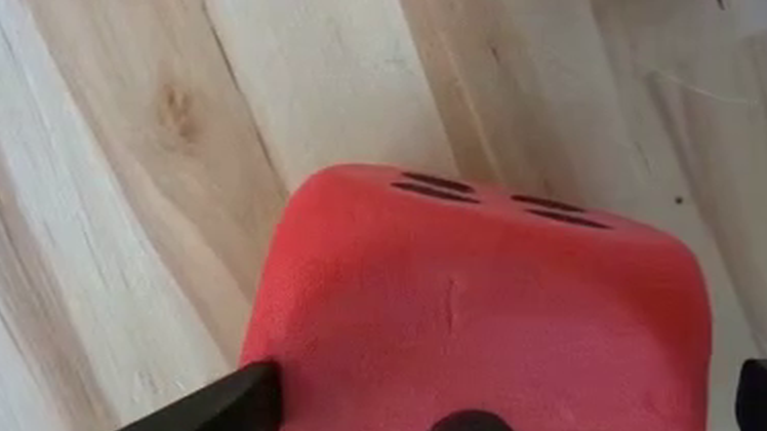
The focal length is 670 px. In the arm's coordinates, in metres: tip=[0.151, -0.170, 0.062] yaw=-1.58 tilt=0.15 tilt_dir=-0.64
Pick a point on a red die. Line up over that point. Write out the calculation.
Red die: pixel (478, 325)
Where the gripper would land: (516, 387)
Error right in the picture ≈ -0.007 m
Error up in the picture ≈ 0.011 m
Picture right, in the arm's axes = (cos(yaw), sin(yaw)) = (cos(-1.58), sin(-1.58)) = (-0.009, -1.000)
Picture up, in the arm's axes = (-sin(yaw), cos(yaw)) = (1.000, -0.009)
Move = error right × picture right + error up × picture up = -0.007 × (-0.009, -1.000) + 0.011 × (1.000, -0.009) = (0.011, 0.007) m
Target = tip + move = (0.151, -0.170) + (0.011, 0.007) = (0.162, -0.163) m
Length of the move = √(0.011² + 0.007²) = 0.013 m
Already lined up (within 0.02 m)? 0.013 < 0.02, so yes
